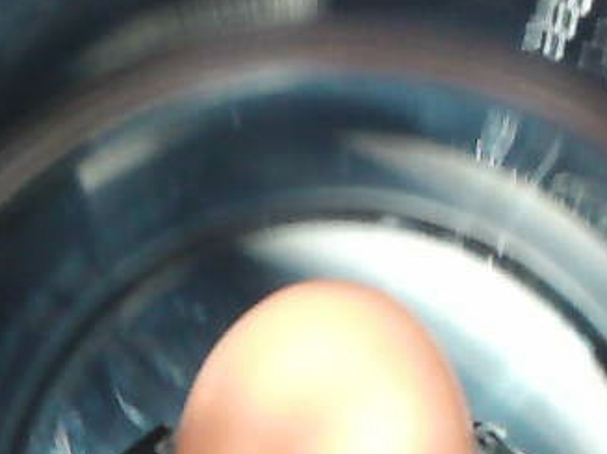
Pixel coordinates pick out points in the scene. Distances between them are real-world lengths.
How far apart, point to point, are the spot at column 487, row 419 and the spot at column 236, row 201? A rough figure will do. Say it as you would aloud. Seven centimetres.
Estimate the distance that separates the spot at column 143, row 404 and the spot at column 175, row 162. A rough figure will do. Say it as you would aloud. Five centimetres.
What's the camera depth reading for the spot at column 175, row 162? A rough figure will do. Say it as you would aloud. Seventeen centimetres.
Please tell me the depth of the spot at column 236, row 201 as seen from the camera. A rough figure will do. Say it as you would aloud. Eighteen centimetres.
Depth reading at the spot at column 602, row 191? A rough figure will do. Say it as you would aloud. Sixteen centimetres.
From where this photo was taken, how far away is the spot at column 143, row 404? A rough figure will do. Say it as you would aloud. Eighteen centimetres.
